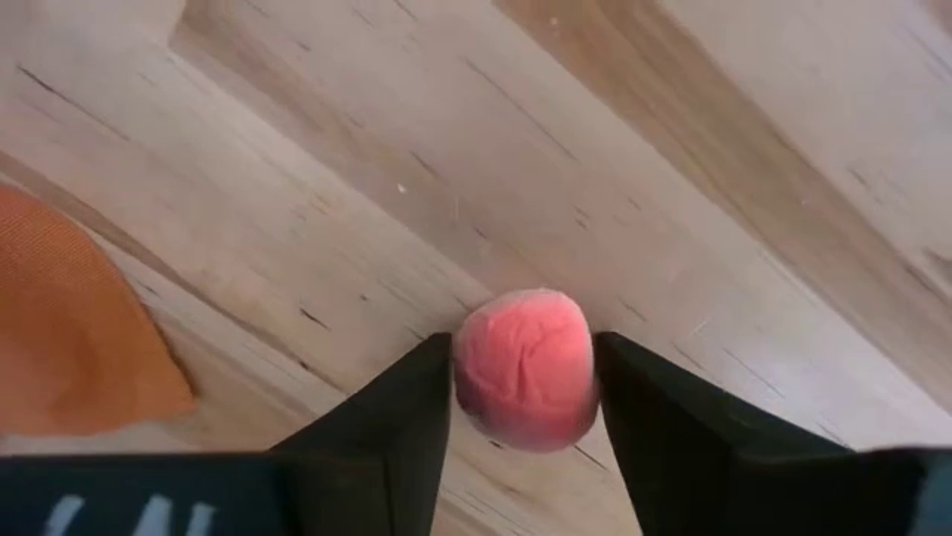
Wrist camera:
| the orange cloth at x=91, y=374 lateral position vs fingertips | 105 millimeters to the left |
| the orange cloth at x=91, y=374 depth value | 114 millimeters |
